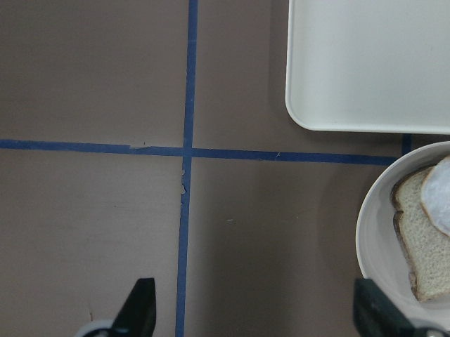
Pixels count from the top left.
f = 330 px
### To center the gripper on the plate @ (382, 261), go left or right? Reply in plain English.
For alignment with the plate @ (382, 261), the direction of travel is right.

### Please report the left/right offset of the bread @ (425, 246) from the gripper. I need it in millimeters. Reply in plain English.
I need to move sideways to line up with the bread @ (425, 246), and the move is 195 mm right.

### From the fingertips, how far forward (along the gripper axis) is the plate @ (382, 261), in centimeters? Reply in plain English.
The axial distance from the jaws to the plate @ (382, 261) is 19.2 cm.

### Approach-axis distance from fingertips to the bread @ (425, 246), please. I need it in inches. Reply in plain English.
Moving straight along its axis, the tool tip reaches the level of the bread @ (425, 246) after 7.1 in.

